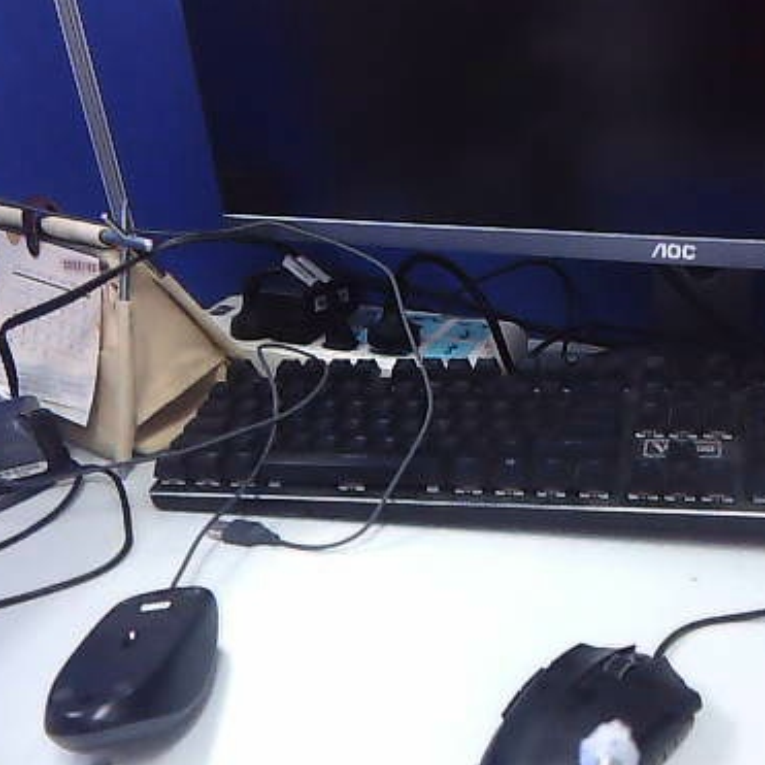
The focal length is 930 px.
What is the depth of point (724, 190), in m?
0.492
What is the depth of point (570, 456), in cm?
53.3
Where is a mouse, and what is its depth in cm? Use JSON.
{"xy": [132, 685], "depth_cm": 39.2}
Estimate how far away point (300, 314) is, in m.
0.705
